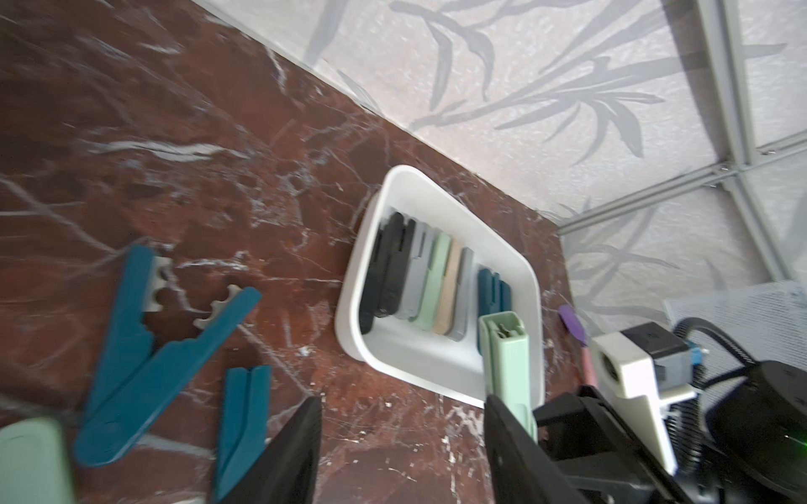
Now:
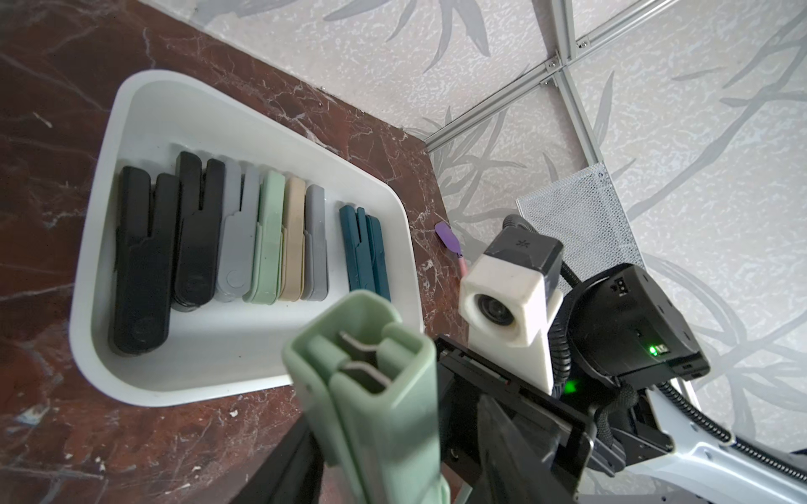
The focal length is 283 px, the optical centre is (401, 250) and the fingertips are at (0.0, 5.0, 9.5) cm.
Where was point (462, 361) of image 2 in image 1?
[599, 409]
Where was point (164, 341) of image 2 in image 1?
[370, 331]
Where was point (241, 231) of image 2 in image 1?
[418, 271]
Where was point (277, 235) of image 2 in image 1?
[439, 280]
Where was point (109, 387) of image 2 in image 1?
[359, 343]
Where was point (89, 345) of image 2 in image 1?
[355, 315]
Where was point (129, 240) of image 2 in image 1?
[372, 262]
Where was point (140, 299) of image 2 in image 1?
[365, 299]
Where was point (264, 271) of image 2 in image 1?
[427, 304]
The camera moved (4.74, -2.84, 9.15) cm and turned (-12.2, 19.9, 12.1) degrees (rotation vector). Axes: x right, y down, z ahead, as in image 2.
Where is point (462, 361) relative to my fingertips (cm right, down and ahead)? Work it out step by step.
In image 1: (599, 409)
Lens distortion: small
Without the rotation = (599, 409) rotated by (12.2, -19.9, -12.1) degrees = (485, 294)
Parallax in y = 294 - 361 = -67 px
Pixels from centre = 294 - 250 = 44 px
Depth = (focal length * move down - pixels from centre * move ahead) / parallax = (283 * (-2.84) - 44 * 9.15) / (-67) = (-803.72 - 402.6) / (-67) = -1206.32 / (-67) = 18.0 cm
Right of the camera ~ 3.9 cm
Down from the camera ~ 6.7 cm
Offset = (right, down, depth) - fingertips = (3.9, 6.7, 18.0) - (0.0, 5.0, 9.5) = (3.9, 1.7, 8.5) cm
Is that point where the fingertips would close? no
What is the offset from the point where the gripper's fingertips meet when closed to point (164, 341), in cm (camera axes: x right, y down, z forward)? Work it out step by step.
In image 1: (370, 331)
Lens distortion: small
Without the rotation = (370, 331) rotated by (12.2, -19.9, -12.1) degrees = (279, 289)
Parallax in x = 279 - 164 = 115 px
Pixels from centre = 279 - 401 = -122 px
Depth = (focal length * move right - pixels from centre * move ahead) / parallax = (283 * 4.74 - (-122) * 9.15) / 115 = (1341.42 - (-1116.3)) / 115 = 2457.72 / 115 = 21.4 cm
Right of the camera ~ -18.0 cm
Down from the camera ~ 6.4 cm
Offset = (right, down, depth) - fingertips = (-18.0, 6.4, 21.4) - (0.0, 5.0, 9.5) = (-18.0, 1.4, 11.9) cm
Is that point where the fingertips would close? no
